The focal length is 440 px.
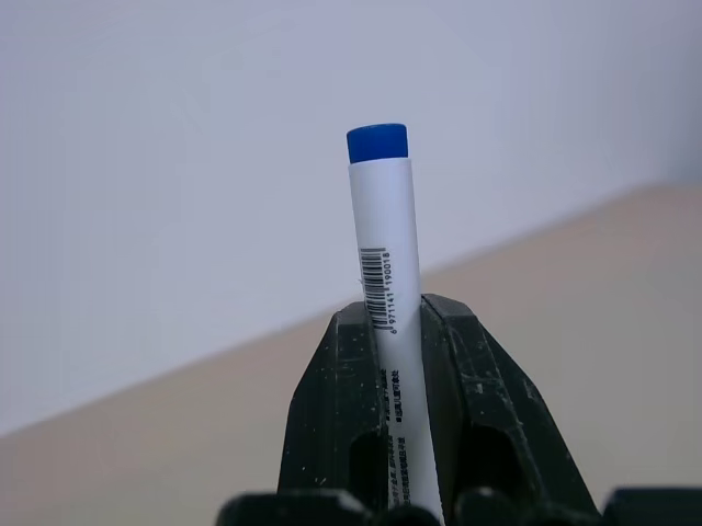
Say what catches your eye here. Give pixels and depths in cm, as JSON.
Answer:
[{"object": "blue-capped marker", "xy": [386, 275], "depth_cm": 9.0}]

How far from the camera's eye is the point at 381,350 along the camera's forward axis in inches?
3.62

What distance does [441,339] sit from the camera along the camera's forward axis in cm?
7.5

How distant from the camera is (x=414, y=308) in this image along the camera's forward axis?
92 mm

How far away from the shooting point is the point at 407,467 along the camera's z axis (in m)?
0.095

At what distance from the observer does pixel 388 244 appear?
8.9cm

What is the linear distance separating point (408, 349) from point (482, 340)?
0.070 feet

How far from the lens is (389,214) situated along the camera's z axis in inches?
3.47

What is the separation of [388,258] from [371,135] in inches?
0.98

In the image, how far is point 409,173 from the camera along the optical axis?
0.299 ft

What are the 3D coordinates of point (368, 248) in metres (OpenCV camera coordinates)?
(0.003, -0.004, 0.090)

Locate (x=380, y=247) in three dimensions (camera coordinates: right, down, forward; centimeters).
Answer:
(0.6, -0.4, 8.9)

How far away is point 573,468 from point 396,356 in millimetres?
39

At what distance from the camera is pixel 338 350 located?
73 mm
